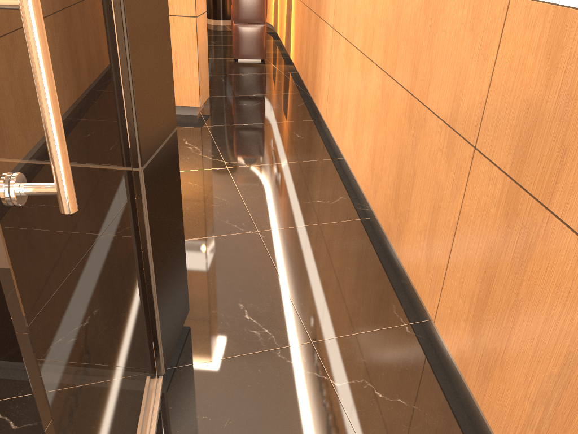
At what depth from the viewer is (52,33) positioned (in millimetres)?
855

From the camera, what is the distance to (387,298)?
2550mm

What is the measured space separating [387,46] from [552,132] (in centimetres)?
161

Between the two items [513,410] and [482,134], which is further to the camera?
[482,134]

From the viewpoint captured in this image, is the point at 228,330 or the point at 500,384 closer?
the point at 500,384

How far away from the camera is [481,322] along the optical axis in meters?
1.81

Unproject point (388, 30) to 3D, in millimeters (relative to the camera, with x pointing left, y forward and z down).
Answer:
(-555, 2806, -1043)

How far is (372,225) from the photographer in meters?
3.20

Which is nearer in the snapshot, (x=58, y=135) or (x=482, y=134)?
(x=58, y=135)

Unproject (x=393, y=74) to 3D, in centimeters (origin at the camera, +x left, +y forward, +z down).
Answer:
(-57, 273, -77)

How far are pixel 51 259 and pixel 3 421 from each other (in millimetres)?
1359

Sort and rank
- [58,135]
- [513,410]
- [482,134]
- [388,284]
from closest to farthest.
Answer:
[58,135]
[513,410]
[482,134]
[388,284]

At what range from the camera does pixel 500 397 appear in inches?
66.6

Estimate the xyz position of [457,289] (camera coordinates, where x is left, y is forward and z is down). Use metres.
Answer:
(-0.67, 2.00, 0.29)

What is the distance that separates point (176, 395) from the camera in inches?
77.0

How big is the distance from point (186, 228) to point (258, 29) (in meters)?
4.86

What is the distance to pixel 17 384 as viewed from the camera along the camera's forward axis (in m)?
1.97

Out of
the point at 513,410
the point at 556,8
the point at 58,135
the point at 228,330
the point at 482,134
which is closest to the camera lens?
the point at 58,135

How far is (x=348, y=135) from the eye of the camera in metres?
3.78

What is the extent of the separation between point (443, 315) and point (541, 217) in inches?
31.6

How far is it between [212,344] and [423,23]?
174 centimetres

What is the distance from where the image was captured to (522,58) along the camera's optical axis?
1532 millimetres

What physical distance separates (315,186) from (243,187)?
20.6 inches
